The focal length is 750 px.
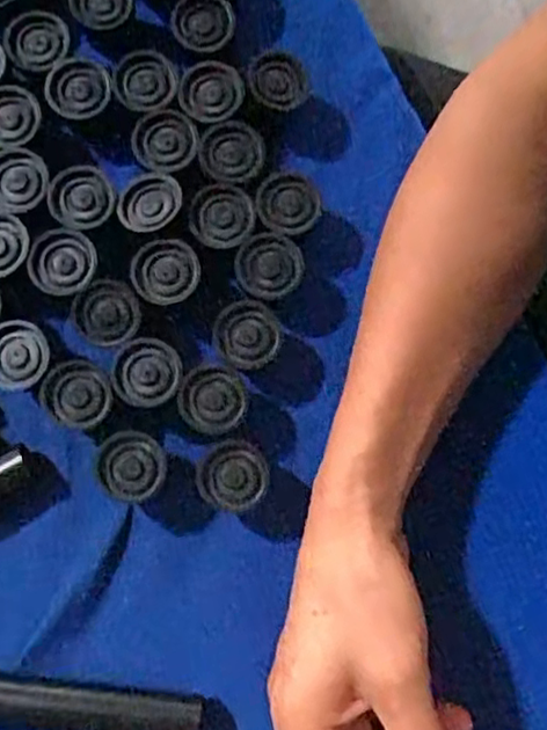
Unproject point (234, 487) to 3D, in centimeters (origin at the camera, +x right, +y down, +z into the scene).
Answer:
(-1.9, 6.1, 37.8)

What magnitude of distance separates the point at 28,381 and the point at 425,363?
0.197 metres

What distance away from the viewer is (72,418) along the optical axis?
37.7cm

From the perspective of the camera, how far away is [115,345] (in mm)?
380

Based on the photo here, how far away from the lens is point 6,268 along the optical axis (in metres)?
0.383

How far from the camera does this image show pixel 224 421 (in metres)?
0.379

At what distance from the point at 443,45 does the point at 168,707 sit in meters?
1.137

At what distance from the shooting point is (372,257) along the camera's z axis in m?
0.409

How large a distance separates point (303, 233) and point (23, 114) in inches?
6.25

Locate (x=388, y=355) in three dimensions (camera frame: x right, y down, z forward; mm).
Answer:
(55, -5, 361)

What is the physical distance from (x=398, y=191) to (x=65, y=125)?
7.09 inches

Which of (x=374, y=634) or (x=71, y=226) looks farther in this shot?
(x=71, y=226)

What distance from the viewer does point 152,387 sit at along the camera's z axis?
1.243 feet

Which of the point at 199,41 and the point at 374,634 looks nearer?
the point at 374,634

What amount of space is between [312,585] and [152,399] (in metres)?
0.120

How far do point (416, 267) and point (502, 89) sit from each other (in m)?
0.098

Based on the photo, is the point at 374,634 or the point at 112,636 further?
the point at 112,636

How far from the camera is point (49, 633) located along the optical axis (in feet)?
1.260

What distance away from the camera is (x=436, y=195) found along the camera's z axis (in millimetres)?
380

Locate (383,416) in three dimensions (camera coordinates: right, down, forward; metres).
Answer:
(0.051, 0.024, 0.349)

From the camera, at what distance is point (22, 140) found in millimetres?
390
